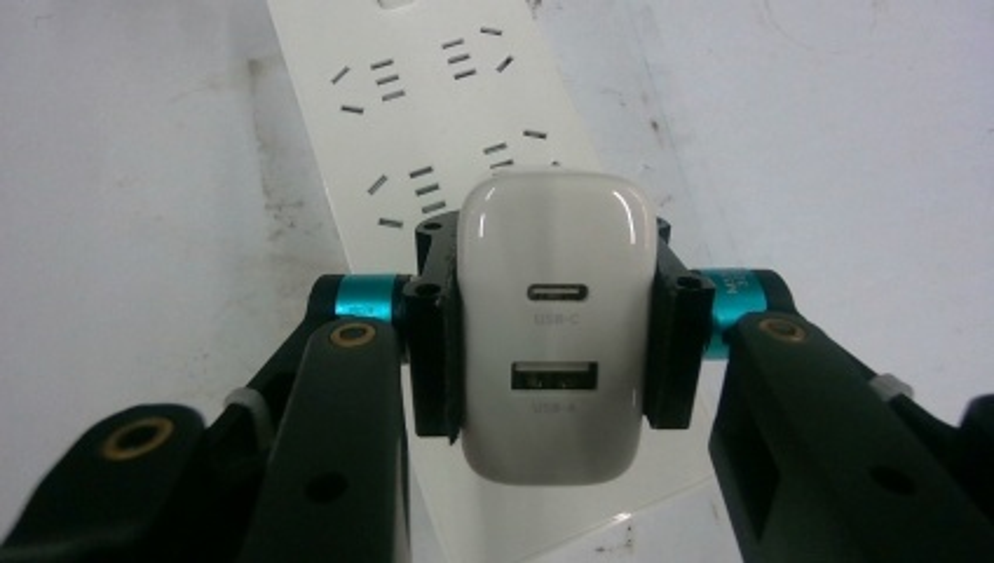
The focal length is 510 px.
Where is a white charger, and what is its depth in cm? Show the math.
Location: (556, 226)
Endpoints: (556, 170), (556, 484)
Size in pixels = 484 - 170 = 314 px
Physical size: about 5.9 cm
Distance from the camera = focal length * physical size / size in pixels = 510 * 5.9 / 314 = 9.6 cm
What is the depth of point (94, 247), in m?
0.18
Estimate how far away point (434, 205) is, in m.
0.16
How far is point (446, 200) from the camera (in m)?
0.16
